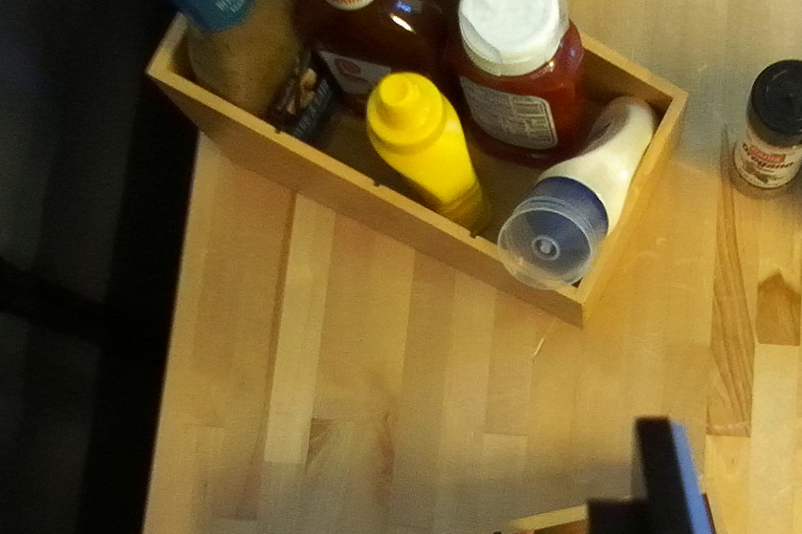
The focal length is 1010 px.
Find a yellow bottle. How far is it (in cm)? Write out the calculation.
Location: (417, 137)
Edges: (404, 176), (461, 128)
Apparent size = √((461 − 404)² + (176 − 128)²) = 75 px
Real size ≈ 4.0 cm
Depth = focal length × real size ÷ apparent size = 1010 × 4.0 ÷ 75 = 53.9 cm
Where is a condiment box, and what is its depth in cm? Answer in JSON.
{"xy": [335, 169], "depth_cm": 57.0}
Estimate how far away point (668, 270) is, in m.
0.65
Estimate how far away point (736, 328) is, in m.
0.64
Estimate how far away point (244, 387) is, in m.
0.66
